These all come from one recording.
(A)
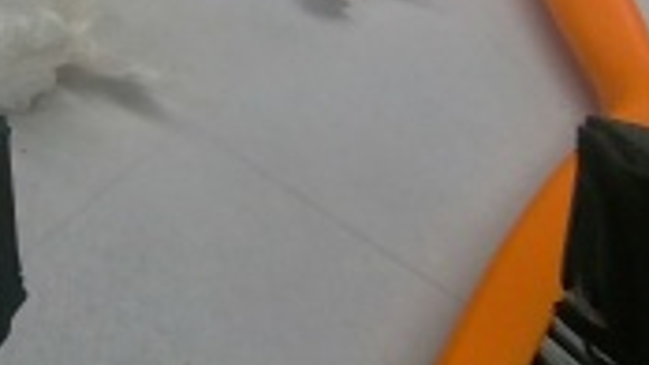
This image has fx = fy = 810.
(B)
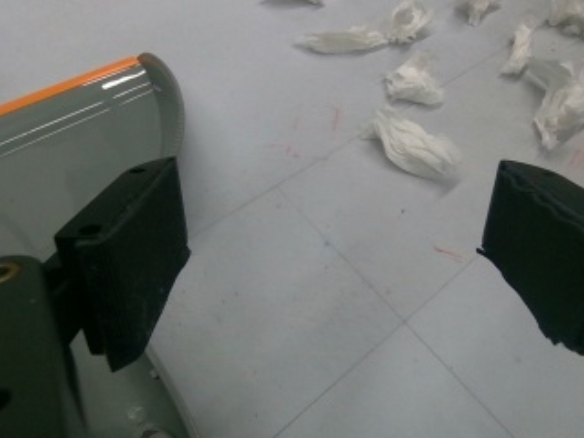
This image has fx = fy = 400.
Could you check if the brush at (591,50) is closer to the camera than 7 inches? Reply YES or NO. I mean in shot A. NO
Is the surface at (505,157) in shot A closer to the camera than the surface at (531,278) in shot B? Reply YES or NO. NO
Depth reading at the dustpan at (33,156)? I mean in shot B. 8.6 inches
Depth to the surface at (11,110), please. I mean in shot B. 9.2 inches
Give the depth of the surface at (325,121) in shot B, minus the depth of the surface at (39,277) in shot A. 2.2 inches
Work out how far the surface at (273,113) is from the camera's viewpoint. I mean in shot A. 8.6 inches
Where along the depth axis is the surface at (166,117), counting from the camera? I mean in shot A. 8.4 inches
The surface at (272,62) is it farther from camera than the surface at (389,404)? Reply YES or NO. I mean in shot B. YES
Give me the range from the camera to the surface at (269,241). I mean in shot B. 7.5 inches
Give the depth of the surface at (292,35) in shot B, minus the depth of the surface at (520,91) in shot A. 1.8 inches
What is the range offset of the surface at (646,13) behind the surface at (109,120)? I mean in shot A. 2.3 inches
